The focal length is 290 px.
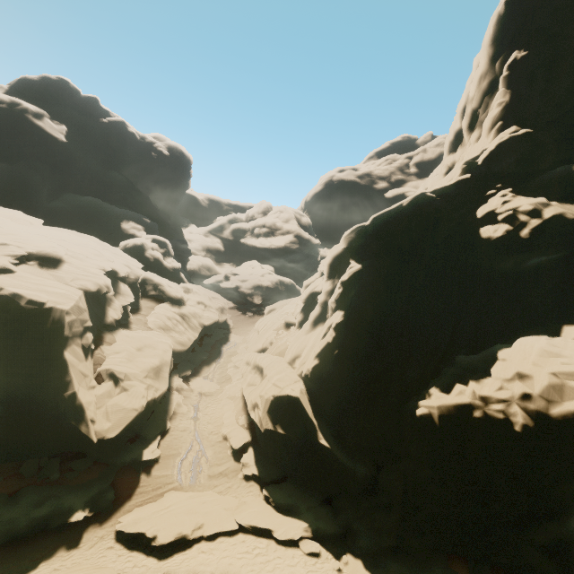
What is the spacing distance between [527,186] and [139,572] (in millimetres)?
28126

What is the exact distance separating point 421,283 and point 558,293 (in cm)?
615

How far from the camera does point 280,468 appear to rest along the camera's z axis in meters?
18.8

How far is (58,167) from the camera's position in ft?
156

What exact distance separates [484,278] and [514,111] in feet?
42.7

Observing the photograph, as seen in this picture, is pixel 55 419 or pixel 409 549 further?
pixel 55 419

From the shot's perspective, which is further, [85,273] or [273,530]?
[85,273]

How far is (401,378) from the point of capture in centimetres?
1547

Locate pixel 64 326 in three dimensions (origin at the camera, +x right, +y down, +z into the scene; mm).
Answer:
(-13420, 2349, 17281)

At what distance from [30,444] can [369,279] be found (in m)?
20.3

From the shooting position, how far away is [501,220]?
16.0m

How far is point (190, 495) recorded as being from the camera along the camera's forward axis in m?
16.4

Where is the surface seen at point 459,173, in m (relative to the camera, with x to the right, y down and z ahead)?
(12.43, -8.17, 20.66)

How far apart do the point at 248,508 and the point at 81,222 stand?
1801 inches

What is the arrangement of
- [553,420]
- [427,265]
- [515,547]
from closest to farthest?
[553,420]
[515,547]
[427,265]

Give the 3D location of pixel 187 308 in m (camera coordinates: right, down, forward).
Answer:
(-11.76, 2.50, 34.06)

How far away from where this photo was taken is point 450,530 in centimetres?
1304

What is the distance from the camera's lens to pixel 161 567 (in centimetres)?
1245

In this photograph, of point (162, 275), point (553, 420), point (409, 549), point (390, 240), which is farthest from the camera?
point (162, 275)

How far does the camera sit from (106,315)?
2277cm

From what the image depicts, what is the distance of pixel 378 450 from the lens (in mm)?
16219

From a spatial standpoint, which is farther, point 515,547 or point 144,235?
point 144,235

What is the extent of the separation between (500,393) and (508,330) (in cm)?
546
